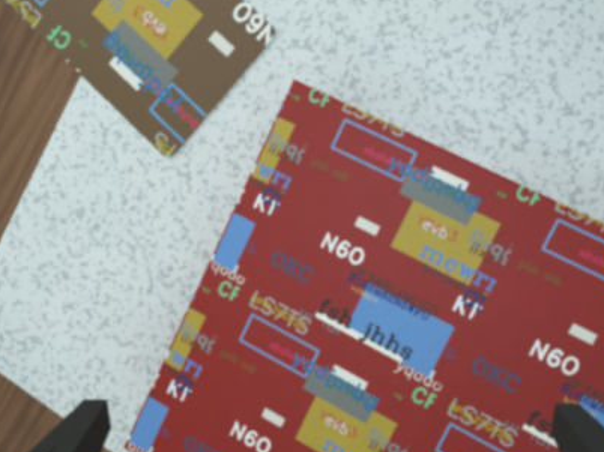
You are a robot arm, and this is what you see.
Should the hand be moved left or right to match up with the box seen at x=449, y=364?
right
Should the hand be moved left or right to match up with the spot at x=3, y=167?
left
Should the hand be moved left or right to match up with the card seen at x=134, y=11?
left
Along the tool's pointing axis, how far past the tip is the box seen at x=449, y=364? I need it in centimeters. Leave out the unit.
3.7
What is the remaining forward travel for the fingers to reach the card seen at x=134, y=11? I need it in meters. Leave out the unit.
0.104
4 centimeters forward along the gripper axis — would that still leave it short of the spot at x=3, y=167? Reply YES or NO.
YES
